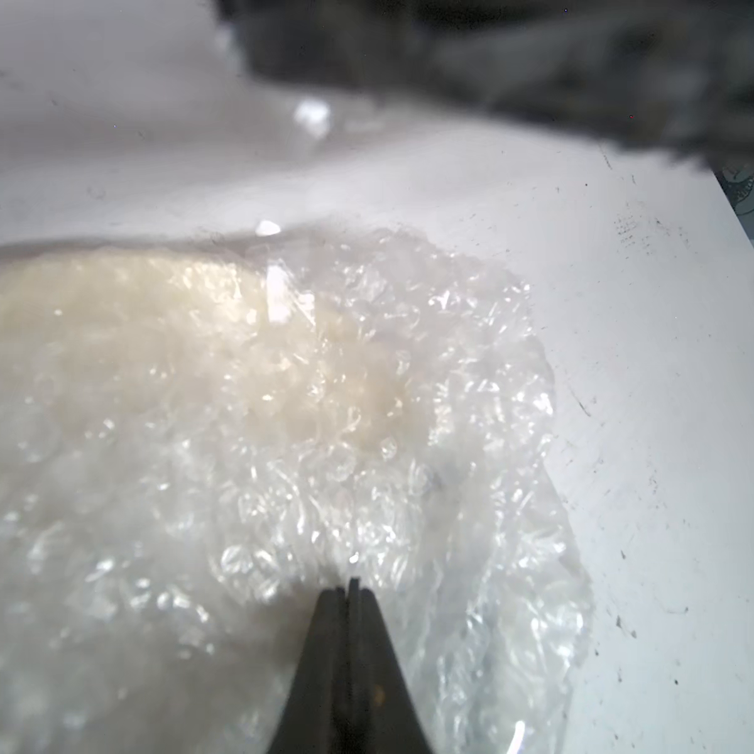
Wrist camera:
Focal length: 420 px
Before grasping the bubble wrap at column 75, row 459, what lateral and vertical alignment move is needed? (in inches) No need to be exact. 2 in to the left and 1 in up, then it's aligned.
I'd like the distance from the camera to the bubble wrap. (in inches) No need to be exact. The depth is 3 in.
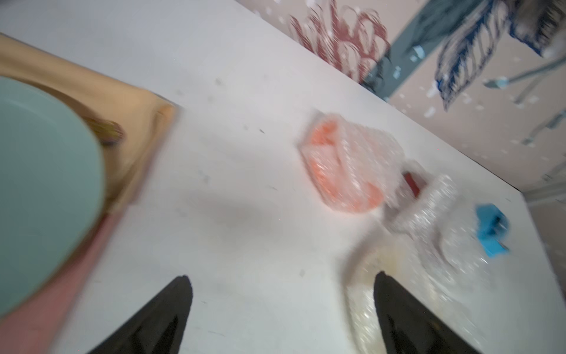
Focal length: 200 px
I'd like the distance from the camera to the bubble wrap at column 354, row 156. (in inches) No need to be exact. The depth is 11 in.
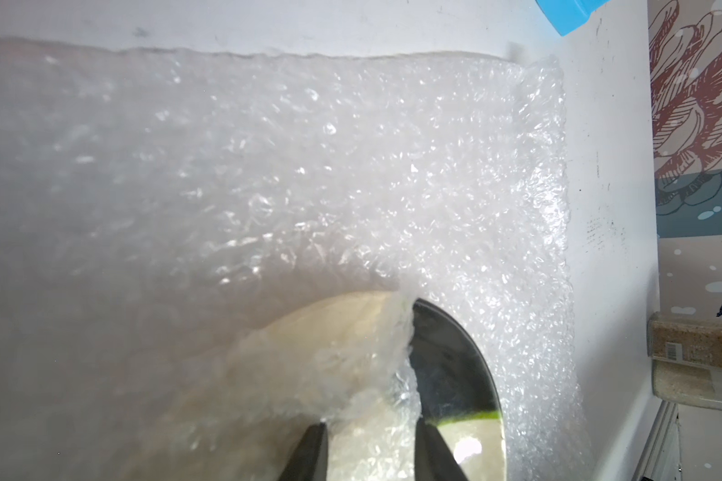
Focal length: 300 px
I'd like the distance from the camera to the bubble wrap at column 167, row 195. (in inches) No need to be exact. The depth is 3 in.
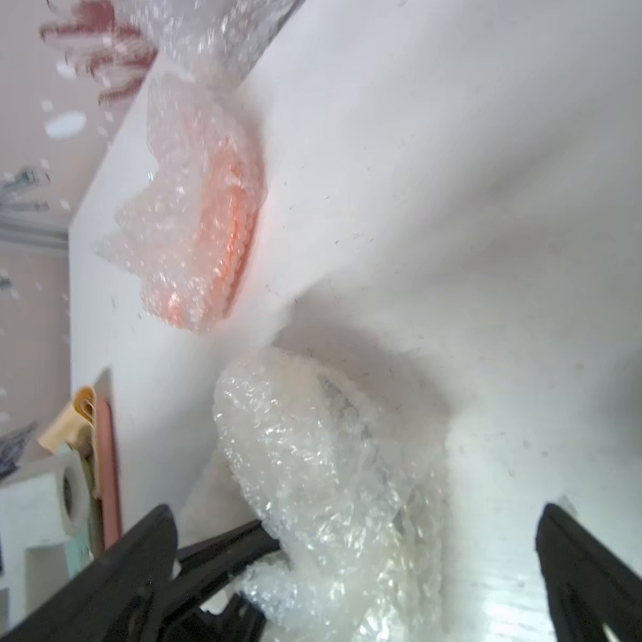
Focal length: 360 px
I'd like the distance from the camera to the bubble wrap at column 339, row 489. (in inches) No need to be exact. The depth is 5 in.
